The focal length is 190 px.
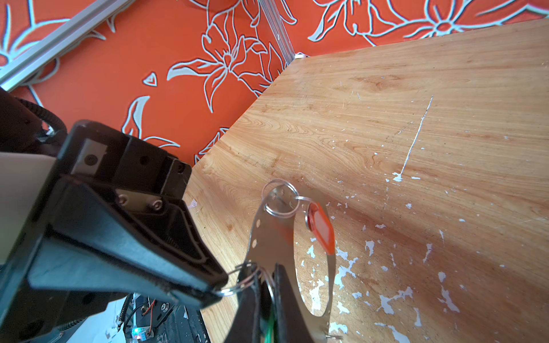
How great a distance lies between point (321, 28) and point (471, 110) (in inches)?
20.64

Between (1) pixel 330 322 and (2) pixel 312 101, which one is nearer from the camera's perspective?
(1) pixel 330 322

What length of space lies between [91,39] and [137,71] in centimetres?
11.0

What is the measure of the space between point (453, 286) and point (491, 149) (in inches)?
6.92

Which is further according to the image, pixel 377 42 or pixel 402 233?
pixel 377 42

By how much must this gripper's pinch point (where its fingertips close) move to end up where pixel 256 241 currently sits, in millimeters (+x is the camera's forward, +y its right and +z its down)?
(10, -7, -13)

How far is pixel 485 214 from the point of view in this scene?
0.212m

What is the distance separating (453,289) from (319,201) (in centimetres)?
17.8

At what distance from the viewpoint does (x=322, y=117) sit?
469 mm

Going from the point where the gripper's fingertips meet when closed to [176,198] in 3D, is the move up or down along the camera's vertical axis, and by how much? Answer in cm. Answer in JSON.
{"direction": "up", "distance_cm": 3.0}

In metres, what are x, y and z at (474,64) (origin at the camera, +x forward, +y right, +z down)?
(0.336, 0.361, -0.169)

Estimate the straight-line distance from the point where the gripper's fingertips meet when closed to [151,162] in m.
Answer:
0.108

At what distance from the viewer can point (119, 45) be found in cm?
53.2

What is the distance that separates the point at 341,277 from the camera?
0.246 metres

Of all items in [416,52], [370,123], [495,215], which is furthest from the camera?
[416,52]

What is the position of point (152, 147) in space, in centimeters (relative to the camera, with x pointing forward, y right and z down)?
(13.7, -8.3, -1.3)

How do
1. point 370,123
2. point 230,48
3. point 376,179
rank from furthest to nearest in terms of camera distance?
point 230,48 > point 370,123 > point 376,179

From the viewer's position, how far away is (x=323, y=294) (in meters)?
0.244

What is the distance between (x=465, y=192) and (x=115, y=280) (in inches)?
13.36

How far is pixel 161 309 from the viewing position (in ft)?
1.159

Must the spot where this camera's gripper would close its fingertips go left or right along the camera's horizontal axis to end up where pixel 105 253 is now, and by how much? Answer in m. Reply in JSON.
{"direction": "left", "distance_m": 0.072}

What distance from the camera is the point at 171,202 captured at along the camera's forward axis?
13.0cm

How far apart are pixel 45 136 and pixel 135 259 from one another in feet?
0.423

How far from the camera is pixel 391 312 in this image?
20.3 cm

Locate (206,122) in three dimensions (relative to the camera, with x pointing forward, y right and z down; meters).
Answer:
(0.715, -0.231, -0.157)

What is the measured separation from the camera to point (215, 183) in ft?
1.755

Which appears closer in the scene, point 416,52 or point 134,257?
point 134,257
